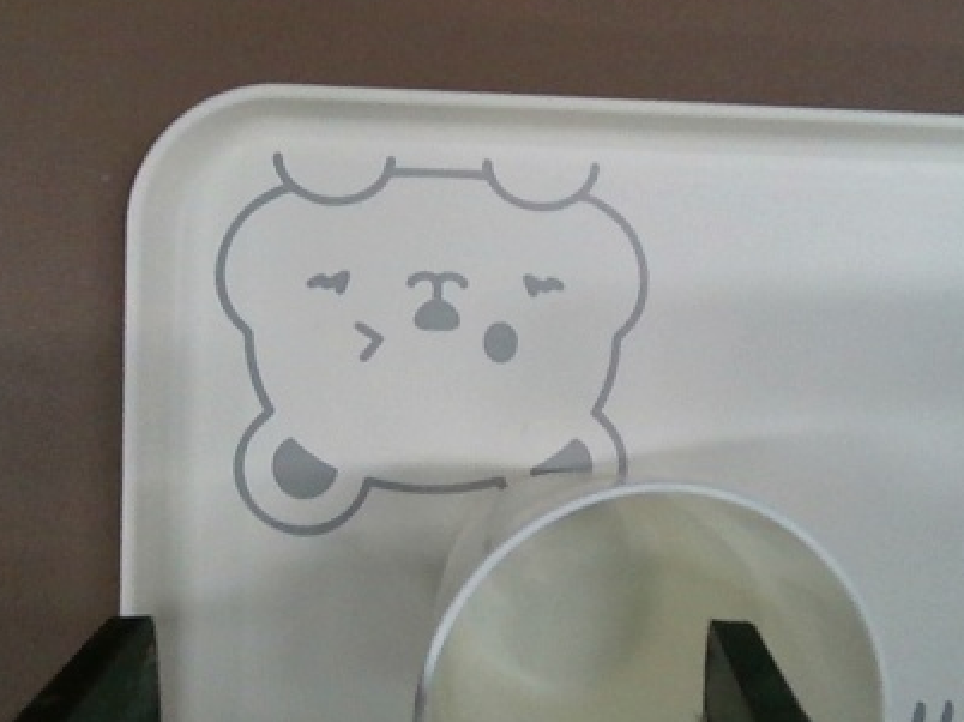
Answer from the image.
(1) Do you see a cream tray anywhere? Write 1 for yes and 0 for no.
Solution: 1
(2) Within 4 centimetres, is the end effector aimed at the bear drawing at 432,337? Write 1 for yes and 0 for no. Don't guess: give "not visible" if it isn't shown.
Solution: 0
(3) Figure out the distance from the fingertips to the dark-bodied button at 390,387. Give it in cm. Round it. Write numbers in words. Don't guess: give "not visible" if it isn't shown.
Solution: not visible
